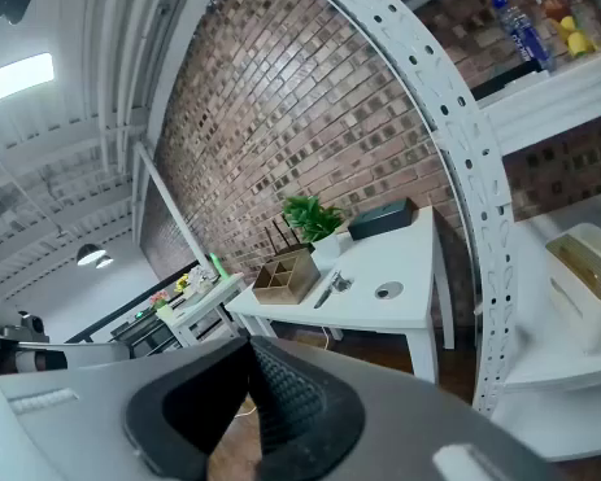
Estimate the distance between the camera and the surface at (108,244). Don't use digits.
Answer: Three hundred seventeen centimetres.
Quick one: depth of the surface at (421,156)? Don't use digits.
Answer: Sixty-eight centimetres.
Depth of the surface at (186,184) from the viewer? Don't use digits.
Answer: One hundred sixty-five centimetres.
